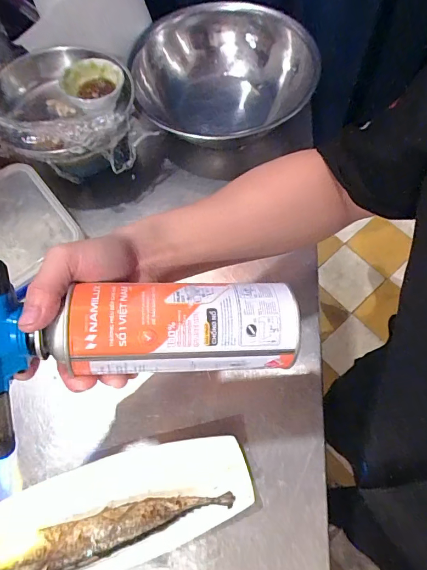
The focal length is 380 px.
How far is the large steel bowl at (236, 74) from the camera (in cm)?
57.8
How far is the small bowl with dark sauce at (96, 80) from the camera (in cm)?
51.0
